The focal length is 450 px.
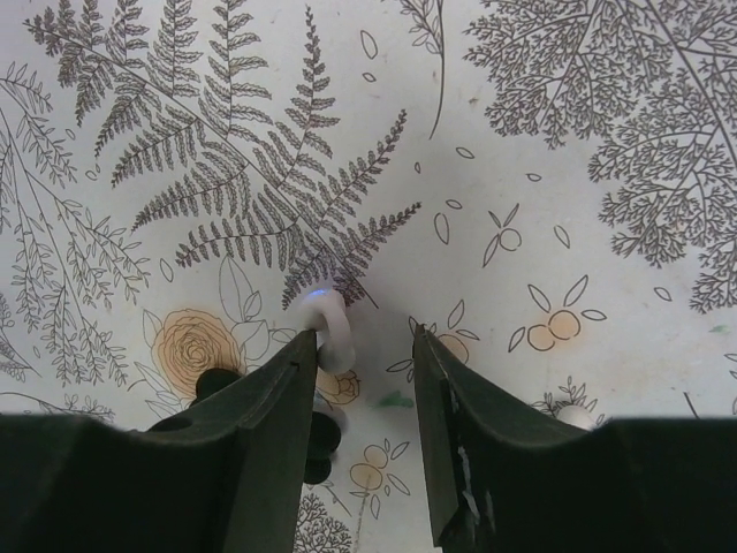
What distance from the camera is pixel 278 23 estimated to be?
141 mm

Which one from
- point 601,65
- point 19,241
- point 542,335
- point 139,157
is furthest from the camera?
point 19,241

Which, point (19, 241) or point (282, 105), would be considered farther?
point (19, 241)

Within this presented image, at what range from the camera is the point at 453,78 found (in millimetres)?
132

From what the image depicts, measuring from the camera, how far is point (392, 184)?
143mm

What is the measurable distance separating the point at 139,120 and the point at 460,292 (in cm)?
12.8

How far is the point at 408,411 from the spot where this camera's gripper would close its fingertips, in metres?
0.033

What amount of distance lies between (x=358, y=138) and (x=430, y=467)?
9.8 cm

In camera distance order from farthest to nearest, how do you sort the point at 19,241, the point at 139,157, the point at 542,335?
the point at 19,241, the point at 139,157, the point at 542,335

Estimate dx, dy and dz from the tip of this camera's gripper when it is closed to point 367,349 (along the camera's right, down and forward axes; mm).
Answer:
(1, 5, 9)

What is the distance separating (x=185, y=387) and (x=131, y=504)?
0.500 ft

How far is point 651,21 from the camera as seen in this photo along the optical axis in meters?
0.116

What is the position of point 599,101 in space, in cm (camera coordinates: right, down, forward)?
(6.4, -4.9, 12.3)

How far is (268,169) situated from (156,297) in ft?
0.232

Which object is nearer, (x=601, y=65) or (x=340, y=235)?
(x=601, y=65)

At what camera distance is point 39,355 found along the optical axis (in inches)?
7.89

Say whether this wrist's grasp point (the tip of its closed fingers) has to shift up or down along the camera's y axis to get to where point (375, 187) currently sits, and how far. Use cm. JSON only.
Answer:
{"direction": "up", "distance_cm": 4.9}

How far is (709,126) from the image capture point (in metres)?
0.118

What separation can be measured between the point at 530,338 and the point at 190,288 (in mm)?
123

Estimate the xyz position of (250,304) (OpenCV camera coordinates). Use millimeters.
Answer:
(-44, 8, 166)

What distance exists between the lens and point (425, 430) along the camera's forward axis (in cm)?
12.2

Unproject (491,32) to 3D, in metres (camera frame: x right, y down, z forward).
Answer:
(0.034, -0.070, 0.126)

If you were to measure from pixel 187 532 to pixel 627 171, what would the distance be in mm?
133

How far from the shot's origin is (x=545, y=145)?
12.9 centimetres

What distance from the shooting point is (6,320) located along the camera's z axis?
20.1cm

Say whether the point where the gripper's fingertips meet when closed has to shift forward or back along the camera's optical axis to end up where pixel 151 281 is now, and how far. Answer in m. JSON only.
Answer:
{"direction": "forward", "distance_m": 0.026}

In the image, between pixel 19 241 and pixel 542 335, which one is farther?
pixel 19 241
